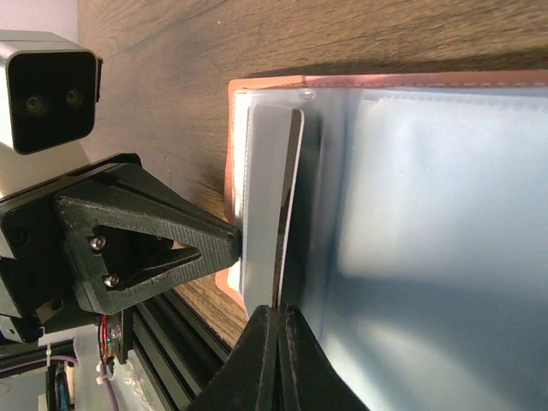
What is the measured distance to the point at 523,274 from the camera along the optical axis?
0.228 feet

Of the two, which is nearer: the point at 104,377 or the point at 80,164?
the point at 80,164

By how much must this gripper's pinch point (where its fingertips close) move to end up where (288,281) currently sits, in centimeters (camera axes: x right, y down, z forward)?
(0.4, -0.7, 2.6)

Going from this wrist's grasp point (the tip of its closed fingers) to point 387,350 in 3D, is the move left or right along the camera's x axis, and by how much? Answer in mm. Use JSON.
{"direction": "right", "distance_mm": 32}

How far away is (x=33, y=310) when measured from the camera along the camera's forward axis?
0.149 metres

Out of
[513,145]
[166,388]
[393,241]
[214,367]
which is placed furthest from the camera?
[166,388]

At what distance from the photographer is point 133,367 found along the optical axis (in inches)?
12.48

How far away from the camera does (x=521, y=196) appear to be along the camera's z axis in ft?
0.226

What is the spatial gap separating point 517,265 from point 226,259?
109 mm

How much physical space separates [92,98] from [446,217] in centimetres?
16.2

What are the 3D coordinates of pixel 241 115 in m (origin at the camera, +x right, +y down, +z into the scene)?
(-0.013, -0.039, 0.145)

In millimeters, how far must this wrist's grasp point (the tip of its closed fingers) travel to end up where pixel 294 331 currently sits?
21

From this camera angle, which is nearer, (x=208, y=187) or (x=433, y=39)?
(x=433, y=39)

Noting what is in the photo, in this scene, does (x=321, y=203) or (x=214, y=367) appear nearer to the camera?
(x=321, y=203)

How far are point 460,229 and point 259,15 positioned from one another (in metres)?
0.125

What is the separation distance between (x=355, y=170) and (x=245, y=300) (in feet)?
0.274

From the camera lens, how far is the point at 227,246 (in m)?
0.147

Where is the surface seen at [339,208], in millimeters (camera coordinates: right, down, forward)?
(21, 1, 106)

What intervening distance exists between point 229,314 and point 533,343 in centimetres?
13.7

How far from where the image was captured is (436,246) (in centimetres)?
8.3

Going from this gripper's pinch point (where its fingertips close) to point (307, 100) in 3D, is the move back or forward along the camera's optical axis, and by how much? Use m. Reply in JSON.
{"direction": "forward", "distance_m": 0.018}

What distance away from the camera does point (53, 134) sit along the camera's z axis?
0.149 meters

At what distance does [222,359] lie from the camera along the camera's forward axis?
0.631ft

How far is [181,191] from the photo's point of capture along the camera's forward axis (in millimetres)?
223

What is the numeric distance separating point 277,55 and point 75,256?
0.423 feet

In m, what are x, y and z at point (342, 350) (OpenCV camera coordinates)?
(0.024, 0.049, 0.112)

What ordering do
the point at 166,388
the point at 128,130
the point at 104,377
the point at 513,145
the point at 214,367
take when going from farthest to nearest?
the point at 104,377, the point at 128,130, the point at 166,388, the point at 214,367, the point at 513,145
